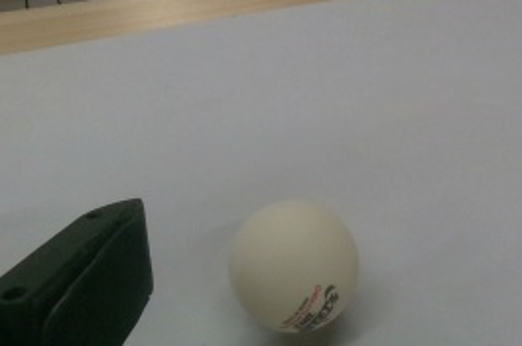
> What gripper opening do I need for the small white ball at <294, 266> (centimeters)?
About 3.8 cm
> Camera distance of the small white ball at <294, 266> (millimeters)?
About 117 mm
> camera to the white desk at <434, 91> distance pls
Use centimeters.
About 23.4 cm
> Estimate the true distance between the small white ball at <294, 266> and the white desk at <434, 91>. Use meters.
About 0.158 m
